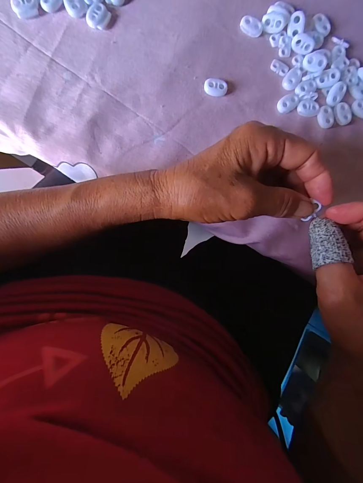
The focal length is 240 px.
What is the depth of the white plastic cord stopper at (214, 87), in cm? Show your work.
Endpoints: (203, 87), (228, 87)
Actual size ≈ 2.4 cm
Apparent size = 228 - 203 = 25 px
Depth = focal length * actual size / apparent size = 240 * 2.4 / 25 = 23.0 cm
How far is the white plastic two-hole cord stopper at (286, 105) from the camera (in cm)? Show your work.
Endpoints: (277, 109), (298, 97)
Actual size ≈ 2.5 cm
Apparent size = sqrt((298 - 277)^2 + (109 - 97)^2) = 24 px
Depth = focal length * actual size / apparent size = 240 * 2.5 / 24 = 25.0 cm
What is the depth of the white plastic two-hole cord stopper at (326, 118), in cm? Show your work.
Endpoints: (325, 105), (325, 129)
Actual size ≈ 2.4 cm
Apparent size = 129 - 105 = 24 px
Depth = focal length * actual size / apparent size = 240 * 2.4 / 24 = 24.0 cm
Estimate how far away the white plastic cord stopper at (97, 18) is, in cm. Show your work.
Endpoints: (98, 2), (99, 30)
Actual size ≈ 2.6 cm
Apparent size = sqrt((99 - 98)^2 + (30 - 2)^2) = 28 px
Depth = focal length * actual size / apparent size = 240 * 2.6 / 28 = 22.3 cm
